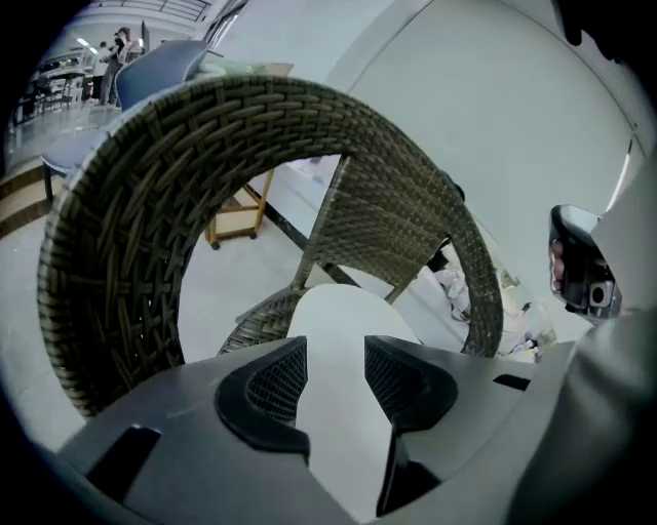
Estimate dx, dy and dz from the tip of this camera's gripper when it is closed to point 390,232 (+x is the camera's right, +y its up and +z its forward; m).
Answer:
(0.098, 0.109, 0.167)

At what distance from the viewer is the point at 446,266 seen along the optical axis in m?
0.766

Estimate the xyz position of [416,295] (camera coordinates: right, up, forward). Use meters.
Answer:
(0.403, -0.166, 0.696)

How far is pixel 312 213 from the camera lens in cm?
81.6

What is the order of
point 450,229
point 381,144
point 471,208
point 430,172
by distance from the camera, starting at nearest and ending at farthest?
point 381,144
point 430,172
point 450,229
point 471,208

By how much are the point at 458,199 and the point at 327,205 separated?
28.3 cm

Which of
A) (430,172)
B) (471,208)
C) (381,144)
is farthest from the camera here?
(471,208)

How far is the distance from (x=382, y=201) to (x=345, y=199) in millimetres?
68

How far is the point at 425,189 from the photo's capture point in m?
0.252

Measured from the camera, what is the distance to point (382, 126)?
171 mm

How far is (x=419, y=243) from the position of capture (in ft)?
0.988

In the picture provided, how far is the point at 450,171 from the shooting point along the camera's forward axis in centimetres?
59.5

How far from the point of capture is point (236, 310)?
1.607 feet

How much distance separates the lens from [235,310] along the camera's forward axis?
1.599ft

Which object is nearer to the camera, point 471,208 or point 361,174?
point 361,174

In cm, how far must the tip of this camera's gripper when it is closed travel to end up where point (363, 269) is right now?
21.5

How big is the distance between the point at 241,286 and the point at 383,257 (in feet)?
1.769

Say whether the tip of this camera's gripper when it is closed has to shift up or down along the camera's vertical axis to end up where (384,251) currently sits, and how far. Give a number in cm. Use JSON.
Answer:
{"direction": "up", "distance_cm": 7.4}

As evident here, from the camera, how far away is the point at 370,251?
289 mm

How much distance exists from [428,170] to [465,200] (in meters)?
0.623

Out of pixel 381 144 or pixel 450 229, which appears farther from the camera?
pixel 450 229

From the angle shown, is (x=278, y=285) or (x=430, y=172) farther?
(x=278, y=285)

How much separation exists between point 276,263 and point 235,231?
257 millimetres

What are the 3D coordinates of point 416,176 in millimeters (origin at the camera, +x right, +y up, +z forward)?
(147, 152, 237)

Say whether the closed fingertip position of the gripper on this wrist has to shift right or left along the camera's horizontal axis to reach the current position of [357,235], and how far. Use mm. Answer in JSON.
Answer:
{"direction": "right", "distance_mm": 33}

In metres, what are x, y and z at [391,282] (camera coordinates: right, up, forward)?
(0.135, -0.048, 0.346)

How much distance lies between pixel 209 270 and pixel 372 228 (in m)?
0.630
